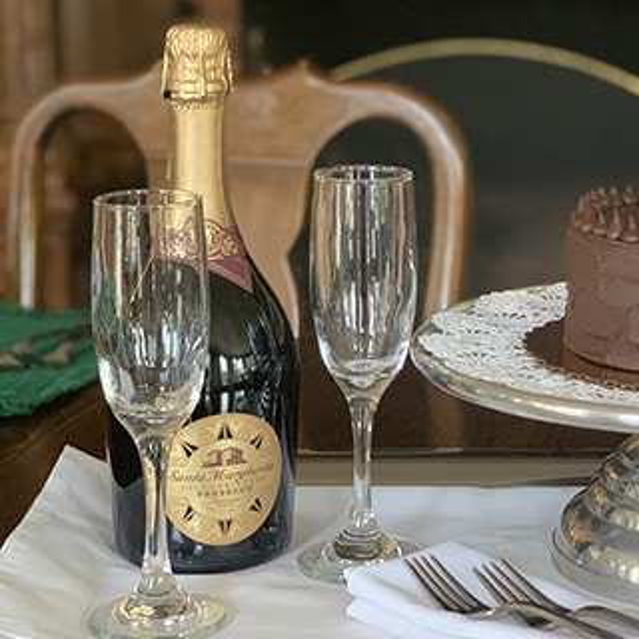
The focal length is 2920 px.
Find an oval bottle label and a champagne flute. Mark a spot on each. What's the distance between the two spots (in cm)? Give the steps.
Oval bottle label: pixel (222, 478), depth ≈ 156.7 cm
Champagne flute: pixel (360, 326), depth ≈ 158.9 cm
Difference in the image plane ≈ 10.9 cm
Depth difference = 158.9 - 156.7 = 2.2 cm
Straight-line distance = sqrt(difference in the image plane^2 + depth difference^2) = sqrt(10.9^2 + 2.2^2) = 11.1 cm
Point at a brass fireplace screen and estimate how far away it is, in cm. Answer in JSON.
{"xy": [612, 74], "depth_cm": 425.4}
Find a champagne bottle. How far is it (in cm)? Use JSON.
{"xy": [240, 362], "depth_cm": 161.2}
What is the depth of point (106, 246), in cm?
145.9
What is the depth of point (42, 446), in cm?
182.8
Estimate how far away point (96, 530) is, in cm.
164.2
